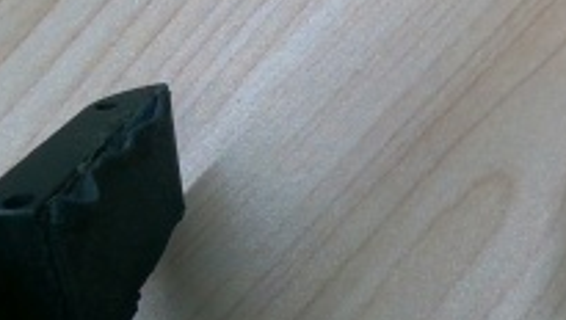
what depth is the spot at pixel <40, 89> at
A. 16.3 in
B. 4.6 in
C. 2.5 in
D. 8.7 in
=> B
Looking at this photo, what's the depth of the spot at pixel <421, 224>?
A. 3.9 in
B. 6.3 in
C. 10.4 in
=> A
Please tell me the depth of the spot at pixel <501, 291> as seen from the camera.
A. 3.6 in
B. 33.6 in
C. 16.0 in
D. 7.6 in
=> A
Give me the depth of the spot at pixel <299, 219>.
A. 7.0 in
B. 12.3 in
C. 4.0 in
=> C
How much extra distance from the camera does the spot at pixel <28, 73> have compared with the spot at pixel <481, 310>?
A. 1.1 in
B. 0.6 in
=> A
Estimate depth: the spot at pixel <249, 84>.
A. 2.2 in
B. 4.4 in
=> B
